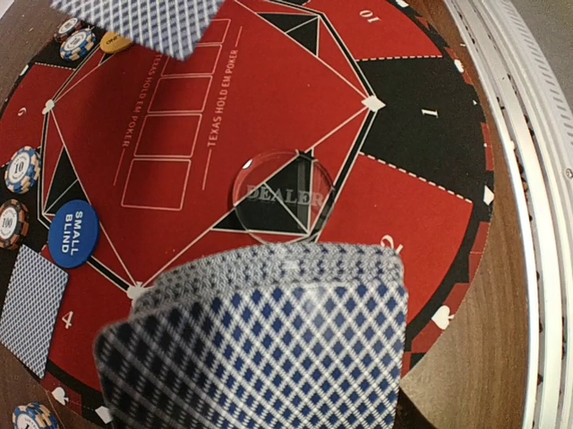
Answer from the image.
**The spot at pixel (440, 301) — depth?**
16.8 centimeters from the camera.

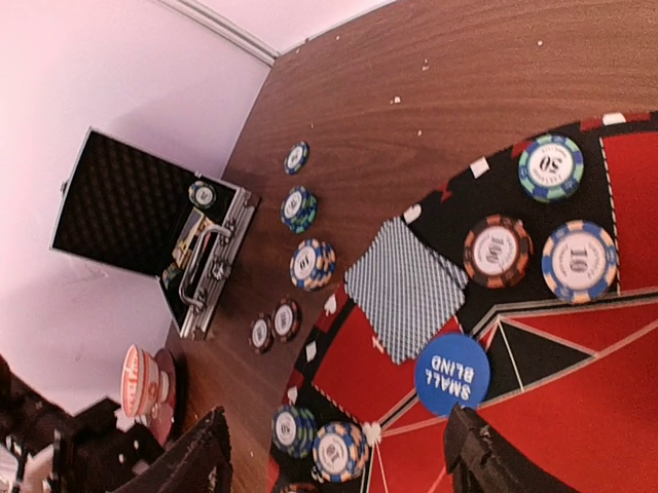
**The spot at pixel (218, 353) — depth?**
38.8 centimeters from the camera.

